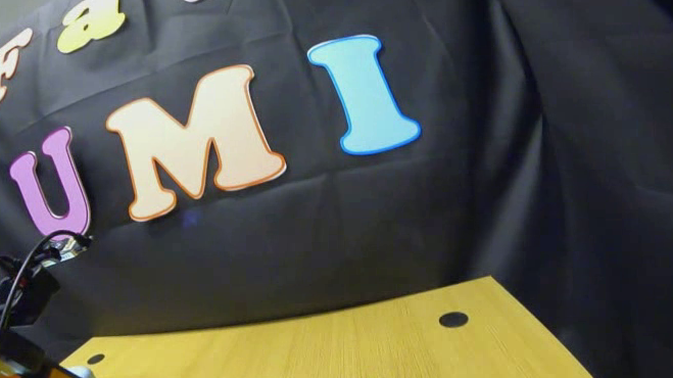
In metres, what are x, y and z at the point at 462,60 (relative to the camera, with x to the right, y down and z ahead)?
(0.310, -0.362, 0.701)

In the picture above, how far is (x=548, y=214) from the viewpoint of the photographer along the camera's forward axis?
71.8cm

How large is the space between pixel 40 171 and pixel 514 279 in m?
1.299

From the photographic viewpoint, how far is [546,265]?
0.729 meters

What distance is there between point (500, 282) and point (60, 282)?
3.973 feet

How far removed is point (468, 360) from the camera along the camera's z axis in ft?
1.457

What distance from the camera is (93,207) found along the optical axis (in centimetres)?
64.7

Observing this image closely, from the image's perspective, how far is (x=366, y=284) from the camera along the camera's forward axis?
0.710 m

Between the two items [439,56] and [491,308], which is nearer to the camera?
[491,308]

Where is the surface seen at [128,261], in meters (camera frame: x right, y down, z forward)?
(-0.509, 0.183, 0.666)

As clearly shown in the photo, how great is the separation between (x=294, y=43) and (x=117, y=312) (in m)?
0.907

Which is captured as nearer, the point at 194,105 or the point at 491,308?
the point at 491,308

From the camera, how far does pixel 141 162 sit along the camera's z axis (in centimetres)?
65.7

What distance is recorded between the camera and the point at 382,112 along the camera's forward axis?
686 mm

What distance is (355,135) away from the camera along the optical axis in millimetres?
683

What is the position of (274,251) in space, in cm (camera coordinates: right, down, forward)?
(-13.5, 15.4, 68.8)

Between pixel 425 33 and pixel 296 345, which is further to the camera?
pixel 425 33

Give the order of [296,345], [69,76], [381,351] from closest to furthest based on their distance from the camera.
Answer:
[381,351] → [296,345] → [69,76]

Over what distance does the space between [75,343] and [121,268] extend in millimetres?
428

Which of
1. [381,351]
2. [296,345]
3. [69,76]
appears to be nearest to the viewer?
[381,351]

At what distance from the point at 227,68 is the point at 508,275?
0.870 metres

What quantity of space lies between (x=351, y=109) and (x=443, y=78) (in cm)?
24.1

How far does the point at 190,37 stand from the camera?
2.260 feet
